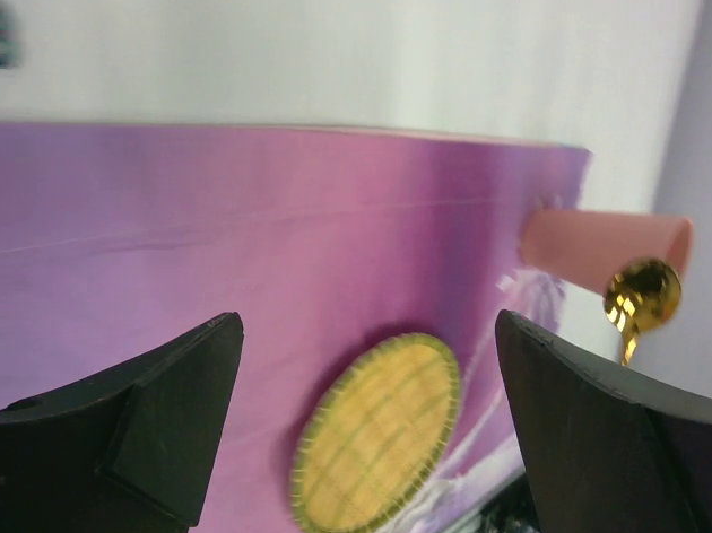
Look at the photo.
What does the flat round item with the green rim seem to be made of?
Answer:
Woven fibre or straw
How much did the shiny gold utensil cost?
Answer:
Can't tell from the photo
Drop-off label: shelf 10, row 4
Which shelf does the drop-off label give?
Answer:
Shelf 10
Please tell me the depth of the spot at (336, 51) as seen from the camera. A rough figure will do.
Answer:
Approximately 10 inches.
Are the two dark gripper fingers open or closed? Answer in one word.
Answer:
Open
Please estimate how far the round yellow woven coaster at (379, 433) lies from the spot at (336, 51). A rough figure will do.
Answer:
approx 11 inches
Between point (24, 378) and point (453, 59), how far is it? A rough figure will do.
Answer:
Roughly 13 inches.
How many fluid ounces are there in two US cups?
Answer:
Two US cups hold 16 US fluid ounces.
